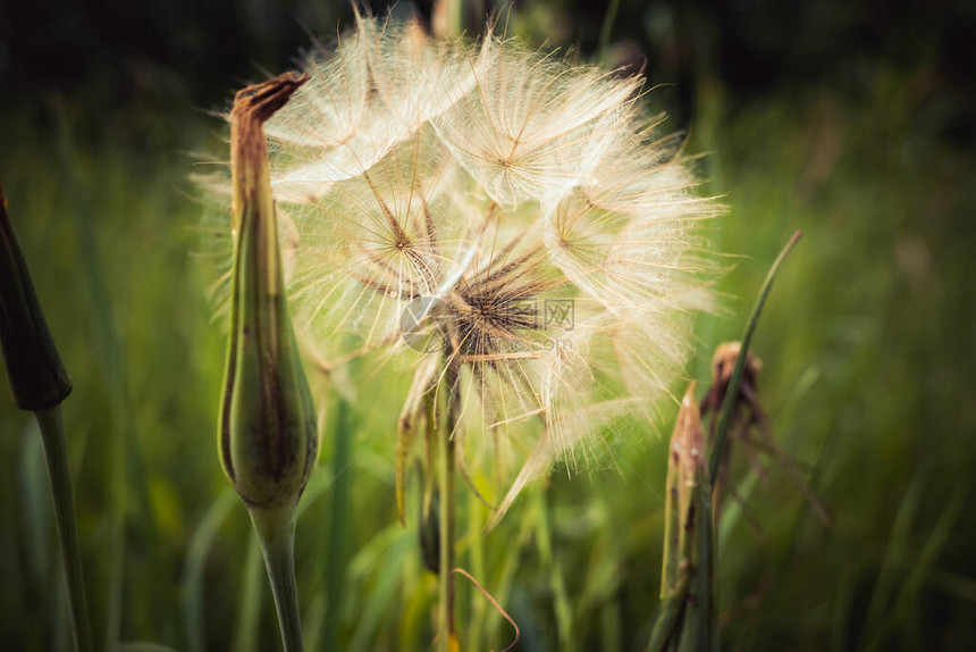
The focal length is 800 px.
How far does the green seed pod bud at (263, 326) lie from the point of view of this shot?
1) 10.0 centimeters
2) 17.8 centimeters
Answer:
1) 10.0 centimeters
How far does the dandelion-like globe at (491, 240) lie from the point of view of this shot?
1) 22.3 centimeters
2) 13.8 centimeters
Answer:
2) 13.8 centimeters
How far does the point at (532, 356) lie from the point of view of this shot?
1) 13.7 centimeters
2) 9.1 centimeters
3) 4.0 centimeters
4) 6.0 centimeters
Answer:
1) 13.7 centimeters
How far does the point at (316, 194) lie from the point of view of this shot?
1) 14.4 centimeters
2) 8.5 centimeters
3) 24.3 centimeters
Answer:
1) 14.4 centimeters
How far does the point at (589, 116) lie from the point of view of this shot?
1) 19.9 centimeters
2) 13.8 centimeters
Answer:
2) 13.8 centimeters
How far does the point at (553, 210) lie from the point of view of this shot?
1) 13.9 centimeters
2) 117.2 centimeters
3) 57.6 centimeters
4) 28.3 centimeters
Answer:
1) 13.9 centimeters
